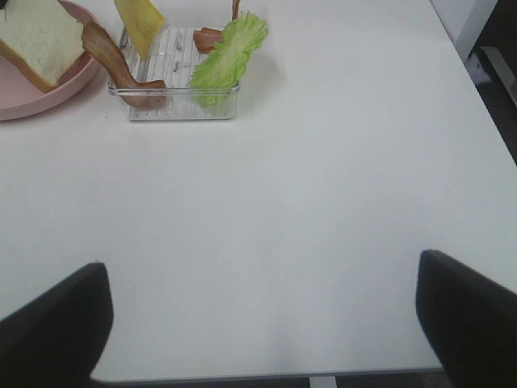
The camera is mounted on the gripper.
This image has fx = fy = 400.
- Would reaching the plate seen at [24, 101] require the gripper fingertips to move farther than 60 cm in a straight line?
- no
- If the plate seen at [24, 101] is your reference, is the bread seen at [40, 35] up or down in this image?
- up
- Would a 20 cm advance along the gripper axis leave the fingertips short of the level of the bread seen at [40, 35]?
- yes
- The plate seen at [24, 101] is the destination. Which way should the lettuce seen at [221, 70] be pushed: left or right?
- left
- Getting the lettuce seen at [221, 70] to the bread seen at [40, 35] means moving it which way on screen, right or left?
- left
